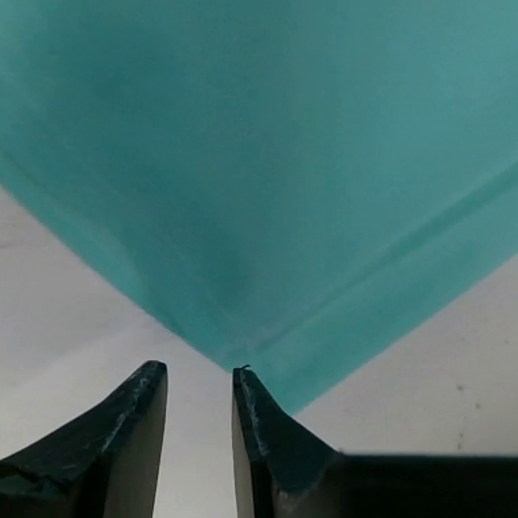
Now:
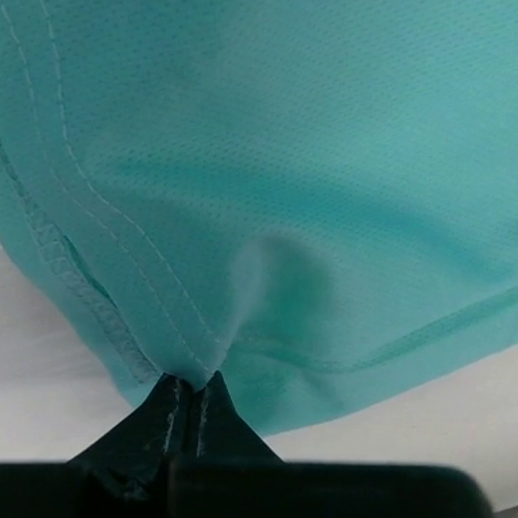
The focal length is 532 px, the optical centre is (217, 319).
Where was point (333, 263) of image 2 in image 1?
[276, 193]
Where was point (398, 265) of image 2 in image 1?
[339, 178]
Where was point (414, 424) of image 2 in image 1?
[462, 335]
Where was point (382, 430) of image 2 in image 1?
[429, 348]
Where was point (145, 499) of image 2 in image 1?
on the gripper
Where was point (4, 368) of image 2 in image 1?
[68, 347]
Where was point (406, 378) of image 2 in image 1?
[418, 285]
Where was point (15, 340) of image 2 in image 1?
[66, 321]
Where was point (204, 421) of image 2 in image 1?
on the gripper
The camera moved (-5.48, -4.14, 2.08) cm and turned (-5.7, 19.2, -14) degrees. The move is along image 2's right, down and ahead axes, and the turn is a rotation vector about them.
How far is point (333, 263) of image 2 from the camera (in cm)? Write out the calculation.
In image 1: (276, 193)
Lens distortion: small
With the camera's turn undone = (276, 193) rotated by (5.7, -19.2, 14) degrees = (133, 131)
Parallax in x = 133 - 333 = -200 px
Pixels from centre = 133 - 217 = -84 px
Depth = (focal length × move right - pixels from centre × move ahead) / parallax = (532 × (-5.48) - (-84) × 2.08) / (-200) = (-2915.36 - (-174.72)) / (-200) = -2740.64 / (-200) = 13.7 cm
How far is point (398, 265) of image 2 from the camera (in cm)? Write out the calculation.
In image 1: (339, 178)
Lens distortion: small
With the camera's turn undone = (339, 178) rotated by (5.7, -19.2, 14) degrees = (198, 137)
Parallax in x = 198 - 398 = -200 px
Pixels from centre = 198 - 217 = -19 px
Depth = (focal length × move right - pixels from centre × move ahead) / parallax = (532 × (-5.48) - (-19) × 2.08) / (-200) = (-2915.36 - (-39.52)) / (-200) = -2875.84 / (-200) = 14.4 cm
